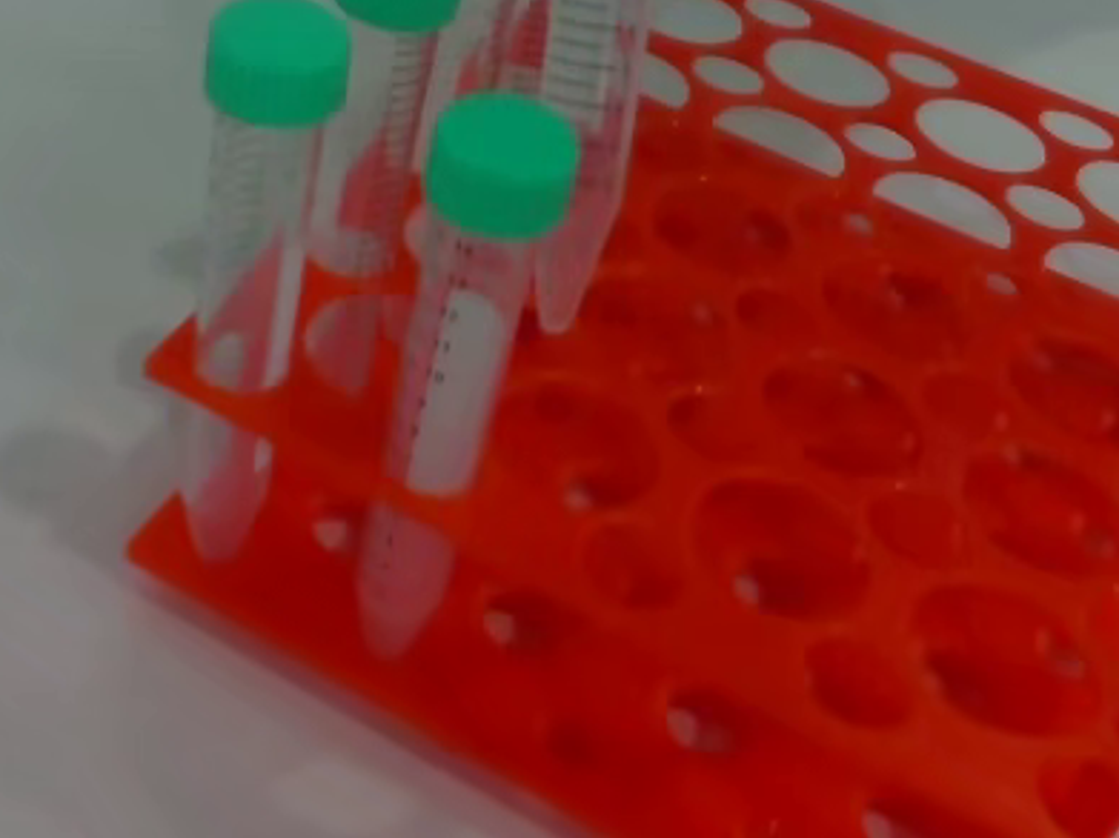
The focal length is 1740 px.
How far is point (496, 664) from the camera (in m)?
0.300
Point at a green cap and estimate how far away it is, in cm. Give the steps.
Pixel: (505, 155)
Edges: (429, 152), (572, 180)
Apparent size = sqrt((572 - 429)^2 + (180 - 152)^2) = 146 px
Real size ≈ 2.0 cm
Distance = focal length * real size / apparent size = 1740 * 2.0 / 146 = 23.8 cm
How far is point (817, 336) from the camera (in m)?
0.318
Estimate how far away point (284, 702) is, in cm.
29.6
